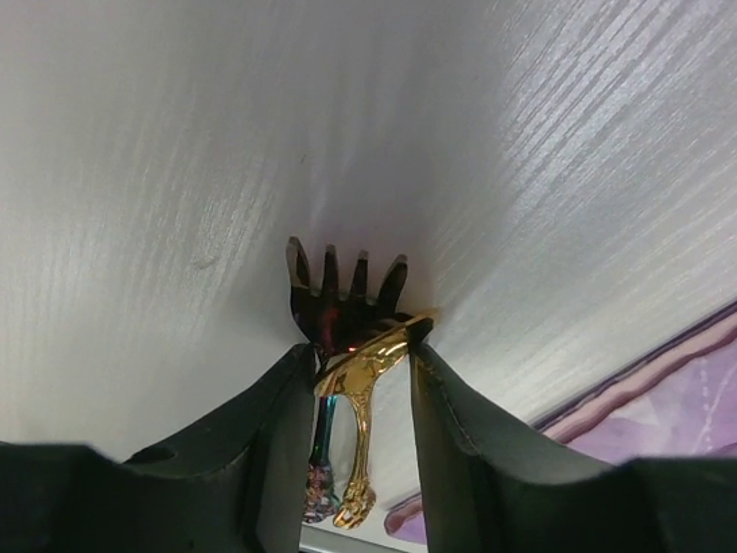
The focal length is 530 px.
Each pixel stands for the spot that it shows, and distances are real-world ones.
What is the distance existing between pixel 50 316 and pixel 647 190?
0.520 ft

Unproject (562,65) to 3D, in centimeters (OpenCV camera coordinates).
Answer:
(3.1, -3.4, 8.6)

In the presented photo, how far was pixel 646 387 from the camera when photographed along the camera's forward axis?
5.64 inches

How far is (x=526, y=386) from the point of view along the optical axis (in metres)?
0.151

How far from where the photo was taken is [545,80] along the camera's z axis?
3.48 inches

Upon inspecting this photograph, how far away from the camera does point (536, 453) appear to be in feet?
0.239

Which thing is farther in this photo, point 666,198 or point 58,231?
point 58,231

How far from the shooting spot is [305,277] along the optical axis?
0.415 ft

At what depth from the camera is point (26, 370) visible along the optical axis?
17.6cm

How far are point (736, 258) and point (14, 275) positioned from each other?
17.6 cm

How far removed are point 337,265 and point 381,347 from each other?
2.5 centimetres

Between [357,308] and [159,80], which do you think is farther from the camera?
[357,308]

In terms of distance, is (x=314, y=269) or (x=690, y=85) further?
(x=314, y=269)

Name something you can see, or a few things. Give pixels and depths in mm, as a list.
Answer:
- gold spoon [372, 370]: 139 mm
- dark iridescent fork [341, 321]: 130 mm

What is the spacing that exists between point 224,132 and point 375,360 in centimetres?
6.7

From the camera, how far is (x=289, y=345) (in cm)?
15.0

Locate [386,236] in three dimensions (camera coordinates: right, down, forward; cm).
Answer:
(0.4, -0.9, 11.7)

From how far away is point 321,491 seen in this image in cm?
17.3
